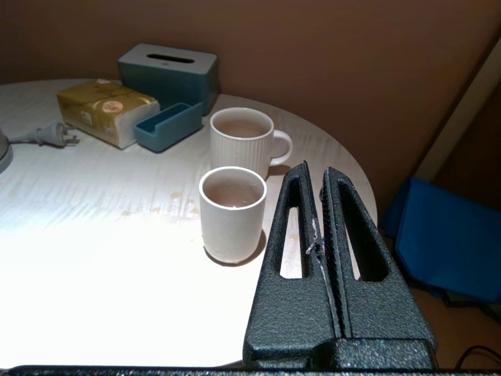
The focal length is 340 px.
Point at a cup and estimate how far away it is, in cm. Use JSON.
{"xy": [235, 139], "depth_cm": 45.4}
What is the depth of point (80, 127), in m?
0.575
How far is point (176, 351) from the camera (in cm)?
33.0
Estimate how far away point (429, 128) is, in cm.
83.5
